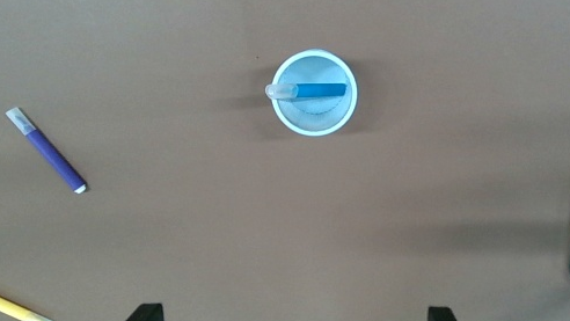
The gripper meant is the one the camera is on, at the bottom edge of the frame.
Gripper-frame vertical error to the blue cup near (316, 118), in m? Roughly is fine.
up by 0.06 m
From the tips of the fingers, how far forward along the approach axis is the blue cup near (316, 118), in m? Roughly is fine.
0.38 m
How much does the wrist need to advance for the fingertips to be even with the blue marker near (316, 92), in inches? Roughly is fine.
14 in
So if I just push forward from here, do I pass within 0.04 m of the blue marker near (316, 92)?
no
